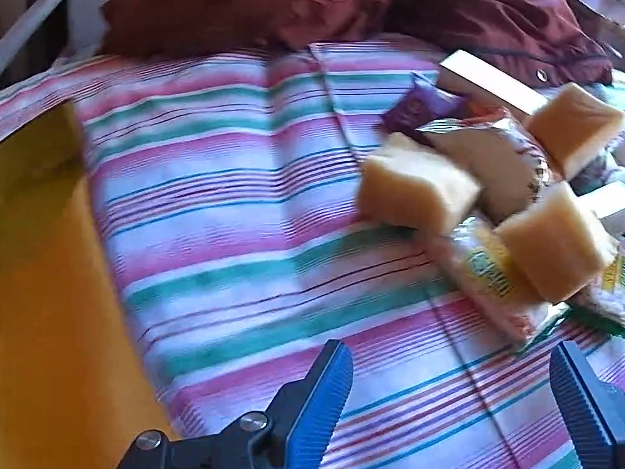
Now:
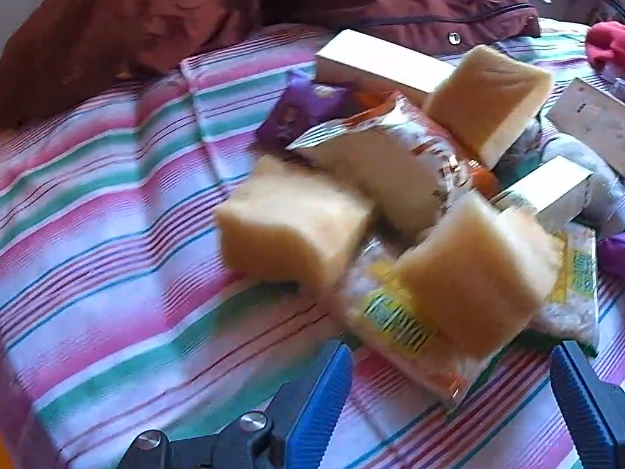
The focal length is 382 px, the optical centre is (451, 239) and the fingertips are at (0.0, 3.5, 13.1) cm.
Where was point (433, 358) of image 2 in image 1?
[513, 305]
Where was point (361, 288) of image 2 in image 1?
[464, 243]
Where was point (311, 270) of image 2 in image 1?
[435, 218]
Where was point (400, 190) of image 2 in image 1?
[503, 179]
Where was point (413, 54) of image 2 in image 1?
[515, 81]
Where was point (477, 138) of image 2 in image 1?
[562, 154]
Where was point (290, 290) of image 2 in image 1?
[406, 236]
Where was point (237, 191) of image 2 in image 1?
[372, 153]
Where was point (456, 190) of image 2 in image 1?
[546, 186]
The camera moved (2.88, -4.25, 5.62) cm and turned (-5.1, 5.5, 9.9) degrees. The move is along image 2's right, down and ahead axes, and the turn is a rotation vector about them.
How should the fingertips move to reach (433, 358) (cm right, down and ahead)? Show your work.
In image 1: (513, 305)
Lens distortion: small
Without the rotation = (513, 305) rotated by (5.1, -5.5, -9.9) degrees = (483, 262)
Shift in y = 262 - 358 = -96 px
Pixels from centre = 262 - 239 = 23 px
Depth = (focal length * move down - pixels from centre * move ahead) / shift = (382 * (-4.25) - 23 * 5.62) / (-96) = (-1623.5 - 129.26) / (-96) = -1752.76 / (-96) = 18.3 cm
Right of the camera = (x - centre x) * depth / focal length = (433 - 451) * 18.3 / 382 = -0.9 cm
Down from the camera = (y - centre y) * depth / focal length = (358 - 239) * 18.3 / 382 = 5.7 cm
Offset = (right, down, depth) - fingertips = (-0.9, 5.7, 18.3) - (0.0, 3.5, 13.1) = (-0.9, 2.2, 5.2) cm
Would closing now pinch that exact spot? no
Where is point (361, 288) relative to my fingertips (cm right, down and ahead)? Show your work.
In image 1: (464, 243)
Lens distortion: small
Without the rotation = (464, 243) rotated by (5.1, -5.5, -9.9) degrees = (425, 210)
Shift in y = 210 - 288 = -78 px
Pixels from centre = 210 - 239 = -29 px
Depth = (focal length * move down - pixels from centre * move ahead) / shift = (382 * (-4.25) - (-29) * 5.62) / (-78) = (-1623.5 - (-162.98)) / (-78) = -1460.52 / (-78) = 18.7 cm
Right of the camera = (x - centre x) * depth / focal length = (361 - 451) * 18.7 / 382 = -4.4 cm
Down from the camera = (y - centre y) * depth / focal length = (288 - 239) * 18.7 / 382 = 2.4 cm
Offset = (right, down, depth) - fingertips = (-4.4, 2.4, 18.7) - (0.0, 3.5, 13.1) = (-4.4, -1.1, 5.6) cm
Would closing now pinch that exact spot? no
